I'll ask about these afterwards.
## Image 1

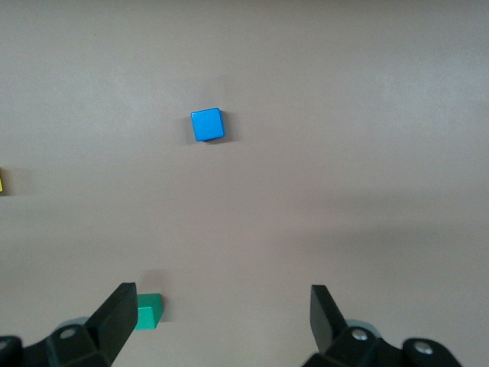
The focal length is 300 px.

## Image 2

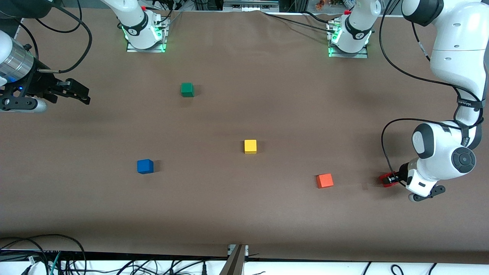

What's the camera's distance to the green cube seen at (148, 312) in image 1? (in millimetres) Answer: 567 mm from the camera.
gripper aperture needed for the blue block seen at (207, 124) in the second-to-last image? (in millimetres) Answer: 55 mm wide.
